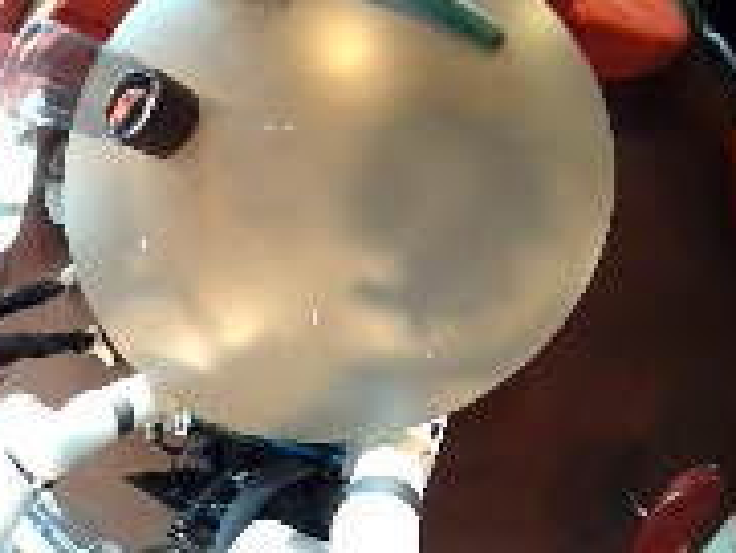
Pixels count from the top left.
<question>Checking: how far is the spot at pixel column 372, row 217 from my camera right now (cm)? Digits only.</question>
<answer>36.1</answer>
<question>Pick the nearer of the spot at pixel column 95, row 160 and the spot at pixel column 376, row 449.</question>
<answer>spot at pixel column 376, row 449</answer>
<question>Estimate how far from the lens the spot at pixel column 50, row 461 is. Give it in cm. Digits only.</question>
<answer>19.7</answer>
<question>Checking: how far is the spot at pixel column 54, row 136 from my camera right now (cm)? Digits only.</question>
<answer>121.8</answer>
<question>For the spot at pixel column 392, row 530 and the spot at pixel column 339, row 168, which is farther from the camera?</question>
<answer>spot at pixel column 339, row 168</answer>
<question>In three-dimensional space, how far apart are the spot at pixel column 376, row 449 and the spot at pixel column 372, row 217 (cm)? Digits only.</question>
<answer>28.4</answer>
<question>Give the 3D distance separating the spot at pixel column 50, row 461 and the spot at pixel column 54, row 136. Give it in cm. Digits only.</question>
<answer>215.4</answer>
